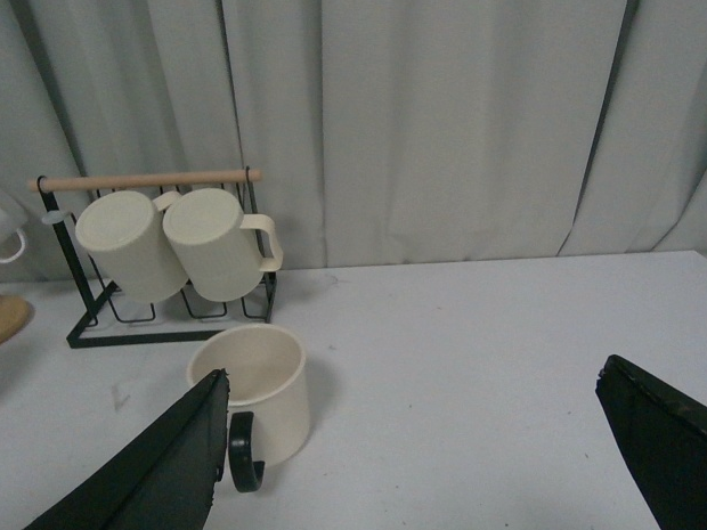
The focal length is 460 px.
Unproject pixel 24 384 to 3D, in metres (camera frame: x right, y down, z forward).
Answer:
(-0.339, 0.123, 0.466)

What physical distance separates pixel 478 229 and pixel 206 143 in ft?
1.176

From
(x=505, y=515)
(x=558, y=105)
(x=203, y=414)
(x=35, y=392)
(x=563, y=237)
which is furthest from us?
(x=563, y=237)

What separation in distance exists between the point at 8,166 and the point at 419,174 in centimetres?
48.3

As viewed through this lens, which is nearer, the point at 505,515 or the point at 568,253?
the point at 505,515

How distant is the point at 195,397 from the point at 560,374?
1.459 ft

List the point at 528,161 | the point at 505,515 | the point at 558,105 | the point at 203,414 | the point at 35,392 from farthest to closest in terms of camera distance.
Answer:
the point at 528,161 → the point at 558,105 → the point at 35,392 → the point at 505,515 → the point at 203,414

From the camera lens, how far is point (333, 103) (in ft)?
1.625

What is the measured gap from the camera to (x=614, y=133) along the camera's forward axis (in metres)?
0.527

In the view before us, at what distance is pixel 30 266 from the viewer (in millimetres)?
625

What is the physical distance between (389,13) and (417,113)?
0.347ft

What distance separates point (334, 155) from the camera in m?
0.532

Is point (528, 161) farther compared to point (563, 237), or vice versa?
point (563, 237)

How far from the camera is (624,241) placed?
629 millimetres

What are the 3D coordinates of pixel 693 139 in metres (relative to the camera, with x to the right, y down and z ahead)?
(0.412, -0.152, 0.541)

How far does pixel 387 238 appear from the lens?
0.612 metres

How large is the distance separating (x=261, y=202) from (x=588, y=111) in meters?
0.399

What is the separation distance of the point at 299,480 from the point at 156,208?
0.932 ft

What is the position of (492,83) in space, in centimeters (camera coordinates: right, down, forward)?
(15.1, -19.8, 49.3)

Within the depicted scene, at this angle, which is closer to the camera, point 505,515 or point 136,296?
point 505,515

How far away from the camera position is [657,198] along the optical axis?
23.08 inches

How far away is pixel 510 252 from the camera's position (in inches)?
25.04

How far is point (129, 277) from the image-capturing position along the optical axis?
449 mm
